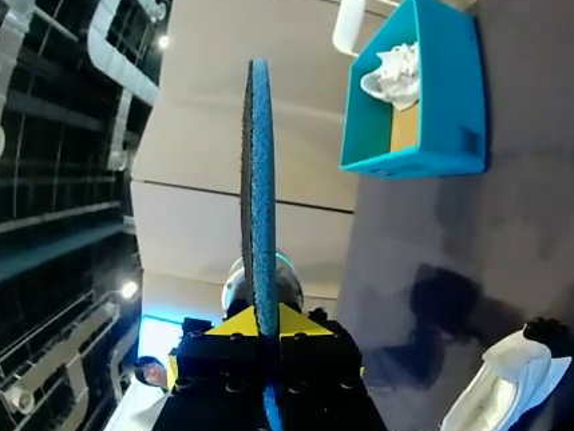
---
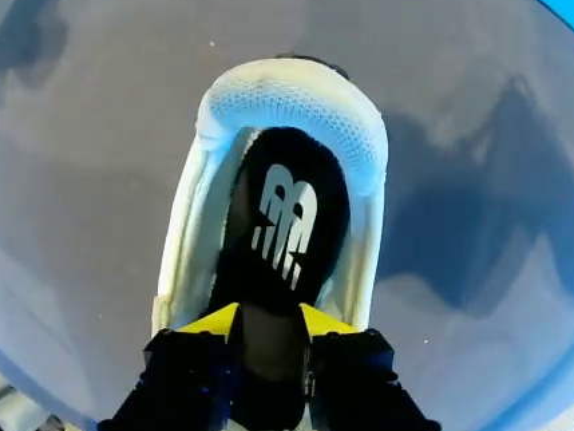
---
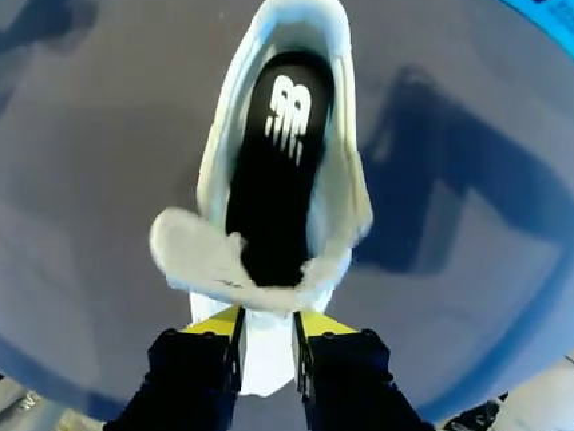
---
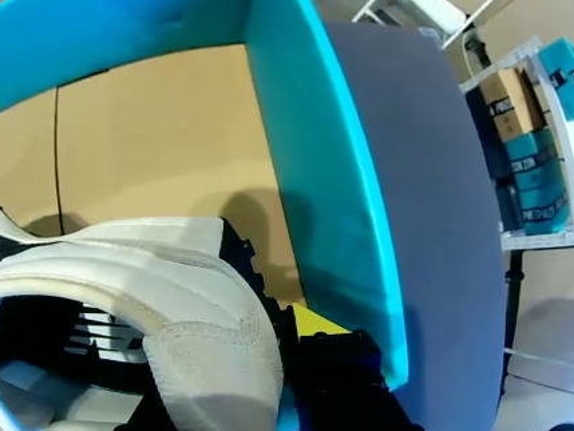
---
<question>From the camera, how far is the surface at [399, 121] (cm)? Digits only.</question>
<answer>30.0</answer>
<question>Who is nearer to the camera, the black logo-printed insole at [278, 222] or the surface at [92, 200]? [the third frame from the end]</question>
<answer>black logo-printed insole at [278, 222]</answer>
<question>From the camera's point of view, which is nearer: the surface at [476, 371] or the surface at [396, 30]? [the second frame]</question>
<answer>surface at [396, 30]</answer>
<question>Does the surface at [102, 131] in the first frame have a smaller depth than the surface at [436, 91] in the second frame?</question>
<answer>Nope</answer>
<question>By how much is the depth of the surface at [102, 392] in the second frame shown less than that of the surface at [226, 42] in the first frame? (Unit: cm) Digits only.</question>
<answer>135.6</answer>
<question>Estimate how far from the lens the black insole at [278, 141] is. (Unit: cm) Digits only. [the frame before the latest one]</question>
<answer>18.9</answer>
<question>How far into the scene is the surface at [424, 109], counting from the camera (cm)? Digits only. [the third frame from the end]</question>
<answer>16.0</answer>
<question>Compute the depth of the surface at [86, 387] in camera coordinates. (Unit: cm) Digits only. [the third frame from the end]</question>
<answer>21.8</answer>
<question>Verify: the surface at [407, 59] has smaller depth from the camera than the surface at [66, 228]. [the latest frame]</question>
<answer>Nope</answer>
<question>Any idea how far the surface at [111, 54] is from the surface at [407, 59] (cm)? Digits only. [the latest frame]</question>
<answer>36.0</answer>
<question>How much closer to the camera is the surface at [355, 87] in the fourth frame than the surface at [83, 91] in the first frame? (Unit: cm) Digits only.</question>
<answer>324.4</answer>
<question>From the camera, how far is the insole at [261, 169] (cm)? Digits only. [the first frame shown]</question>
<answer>9.2</answer>
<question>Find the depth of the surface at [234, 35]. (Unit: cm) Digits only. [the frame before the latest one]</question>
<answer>20.6</answer>
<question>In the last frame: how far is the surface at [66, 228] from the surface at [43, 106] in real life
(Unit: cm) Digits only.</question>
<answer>13.6</answer>
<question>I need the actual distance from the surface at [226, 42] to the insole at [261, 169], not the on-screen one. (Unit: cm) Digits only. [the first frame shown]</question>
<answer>189.8</answer>
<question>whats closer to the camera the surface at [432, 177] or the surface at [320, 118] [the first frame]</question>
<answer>surface at [432, 177]</answer>
